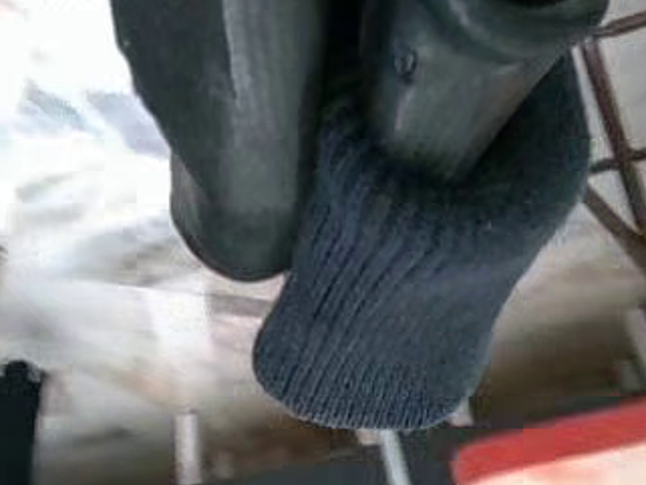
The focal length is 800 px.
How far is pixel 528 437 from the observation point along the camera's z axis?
1.149ft

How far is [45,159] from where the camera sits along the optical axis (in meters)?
1.14

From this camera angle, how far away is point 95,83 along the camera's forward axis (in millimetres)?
1049

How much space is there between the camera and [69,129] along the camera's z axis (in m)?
1.10

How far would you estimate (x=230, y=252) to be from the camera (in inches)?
3.30

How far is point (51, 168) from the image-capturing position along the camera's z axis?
1152mm

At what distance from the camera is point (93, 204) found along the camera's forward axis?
1.23 metres

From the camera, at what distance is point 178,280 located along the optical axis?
1.41 m
